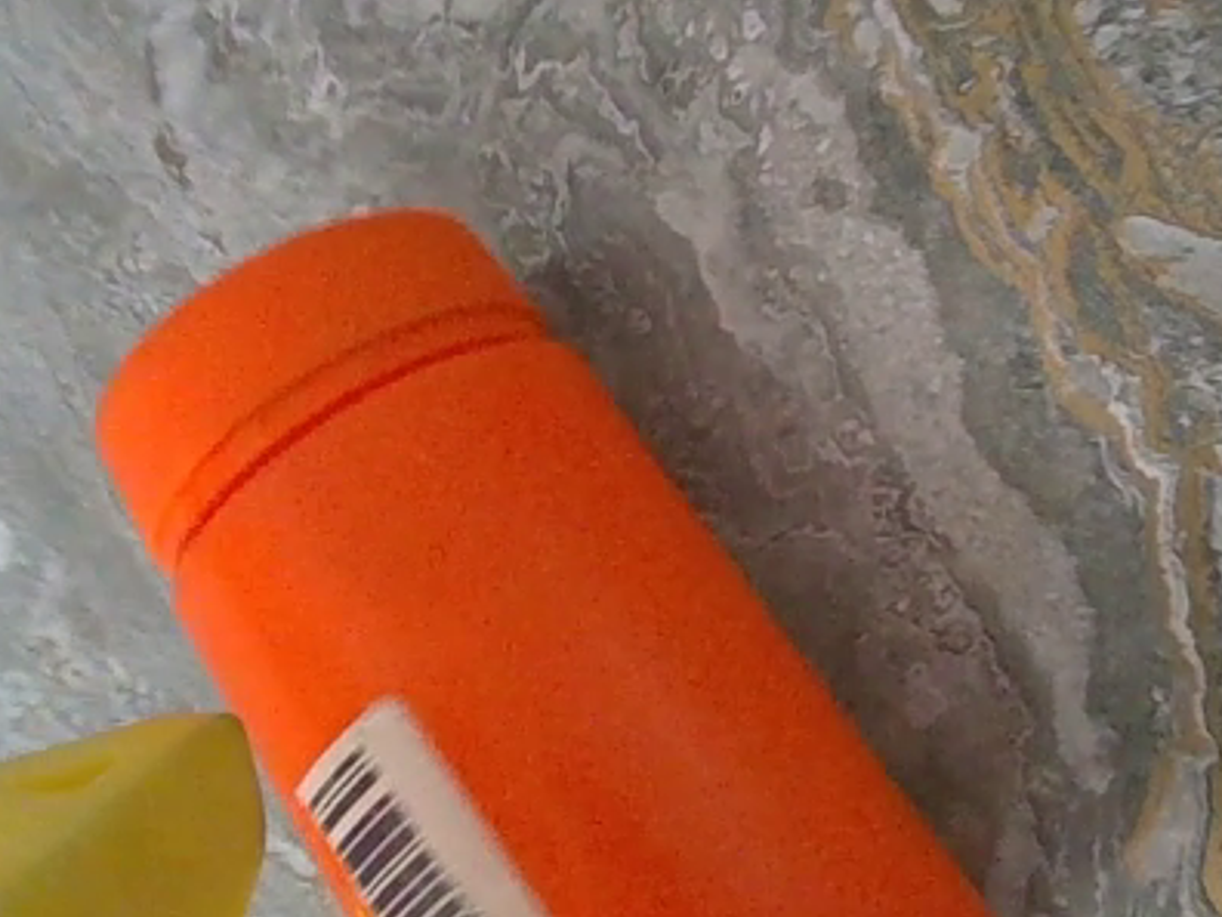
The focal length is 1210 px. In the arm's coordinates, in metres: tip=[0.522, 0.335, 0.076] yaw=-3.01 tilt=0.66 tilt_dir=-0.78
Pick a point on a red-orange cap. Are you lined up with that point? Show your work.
Red-orange cap: at (371, 297)
Going straight down, the gripper lands at: (944, 635)
Error right in the picture ≈ -0.046 m
Error up in the picture ≈ 0.038 m
Picture right, in the arm's axes = (cos(yaw), sin(yaw)) = (cos(-3.01), sin(-3.01)) = (-0.991, -0.131)
Picture up, in the arm's axes = (-sin(yaw), cos(yaw)) = (0.131, -0.991)
Move = error right * picture right + error up * picture up = -0.046 * (-0.991, -0.131) + 0.038 * (0.131, -0.991) = (0.051, -0.032) m
Target = tip + move = (0.522, 0.335) + (0.051, -0.032) = (0.573, 0.303) m
Length of the move = sqrt(0.051^2 + (-0.032)^2) = 0.060 m
Lined up (within 0.02 m)? 0.060 >= 0.02, so no
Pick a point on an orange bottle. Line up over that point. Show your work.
Orange bottle: at (597, 816)
Going straight down, the gripper lands at: (944, 635)
Error right in the picture ≈ -0.017 m
Error up in the picture ≈ -0.008 m
Picture right, in the arm's axes = (cos(yaw), sin(yaw)) = (cos(-3.01), sin(-3.01)) = (-0.991, -0.131)
Picture up, in the arm's axes = (-sin(yaw), cos(yaw)) = (0.131, -0.991)
Move = error right * picture right + error up * picture up = -0.017 * (-0.991, -0.131) + (-0.008) * (0.131, -0.991) = (0.016, 0.010) m
Target = tip + move = (0.522, 0.335) + (0.016, 0.010) = (0.538, 0.345) m
Length of the move = sqrt(0.016^2 + 0.010^2) = 0.019 m
Lined up before the move (within 0.02 m)? 0.019 < 0.02, so yes
